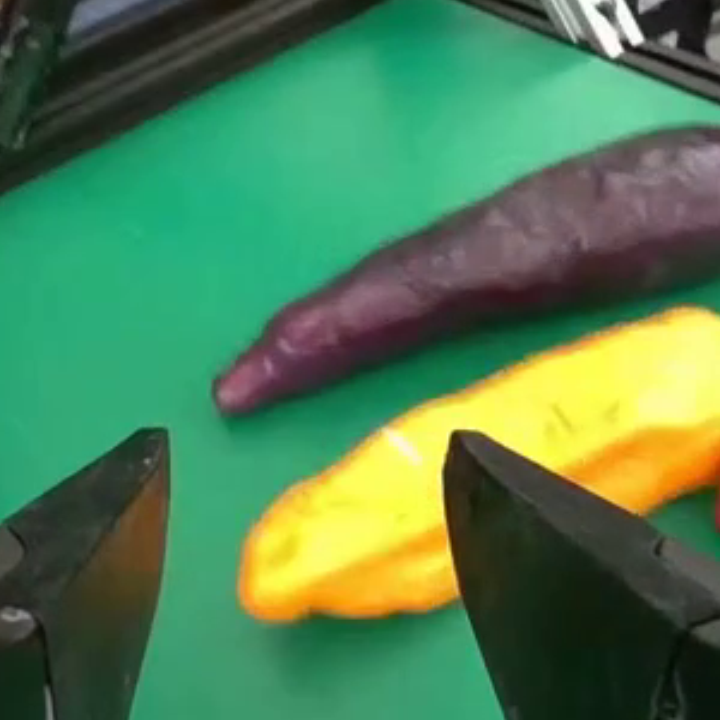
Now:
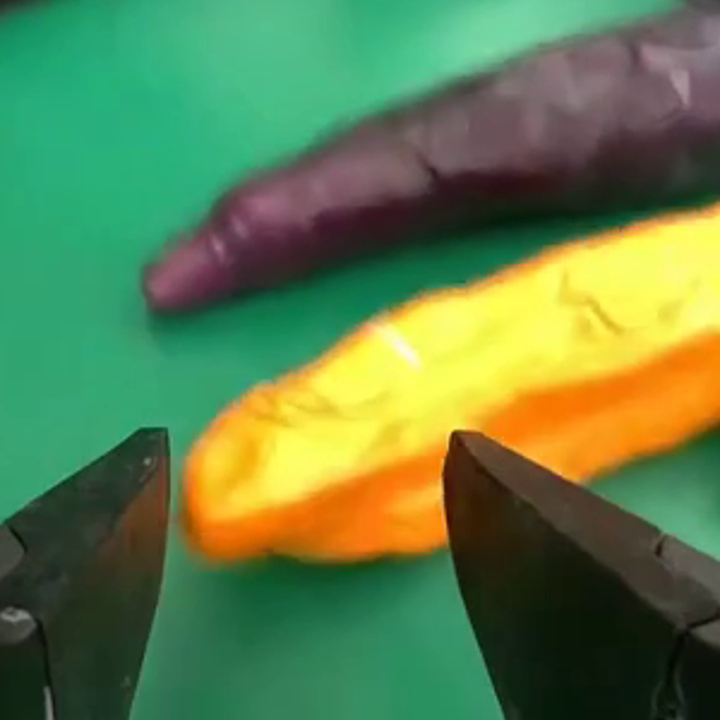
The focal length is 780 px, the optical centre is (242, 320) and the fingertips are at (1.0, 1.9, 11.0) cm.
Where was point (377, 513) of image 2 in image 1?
[392, 579]
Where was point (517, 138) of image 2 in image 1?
[500, 261]
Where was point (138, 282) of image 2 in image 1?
[209, 393]
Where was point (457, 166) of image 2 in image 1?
[452, 288]
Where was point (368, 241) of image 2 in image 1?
[387, 350]
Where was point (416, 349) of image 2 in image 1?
[417, 449]
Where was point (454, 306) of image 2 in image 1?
[447, 412]
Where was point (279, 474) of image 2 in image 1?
[315, 551]
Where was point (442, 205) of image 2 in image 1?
[444, 321]
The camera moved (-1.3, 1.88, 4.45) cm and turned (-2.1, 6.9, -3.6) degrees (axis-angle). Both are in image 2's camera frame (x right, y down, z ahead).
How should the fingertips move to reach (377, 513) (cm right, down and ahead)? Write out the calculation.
Match in image 1: (392, 579)
Lens distortion: small
Corrected for the turn = (392, 579) rotated by (2.1, -6.9, 3.6) degrees = (280, 550)
Parallax in x = 280 − 377 = -97 px
Pixels from centre = 280 − 242 = 38 px
Depth = (focal length × move right − pixels from centre × move ahead) / parallax = (780 × (-1.3) − 38 × 4.45) / (-97) = (-1014 − 169.1) / (-97) = -1183.1 / (-97) = 12.2 cm
Right of the camera = (x − centre x) × depth / focal length = (377 − 242) × 12.2 / 780 = 2.1 cm
Down from the camera = (y − centre y) × depth / focal length = (513 − 320) × 12.2 / 780 = 3.0 cm
Offset = (right, down, depth) − fingertips = (2.1, 3.0, 12.2) − (1.0, 1.9, 11.0) = (1.1, 1.1, 1.2) cm
Between the fingers? maybe
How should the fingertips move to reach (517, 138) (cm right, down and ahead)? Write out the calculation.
Match in image 1: (500, 261)
Lens distortion: small
Corrected for the turn = (500, 261) rotated by (2.1, -6.9, 3.6) degrees = (404, 247)
Parallax in x = 404 − 517 = -113 px
Pixels from centre = 404 − 242 = 162 px
Depth = (focal length × move right − pixels from centre × move ahead) / parallax = (780 × (-1.3) − 162 × 4.45) / (-113) = (-1014 − 720.9) / (-113) = -1734.9 / (-113) = 15.4 cm
Right of the camera = (x − centre x) × depth / focal length = (517 − 242) × 15.4 / 780 = 5.4 cm
Down from the camera = (y − centre y) × depth / focal length = (138 − 320) × 15.4 / 780 = -3.6 cm
Offset = (right, down, depth) − fingertips = (5.4, -3.6, 15.4) − (1.0, 1.9, 11.0) = (4.4, -5.5, 4.4) cm
Between the fingers? no
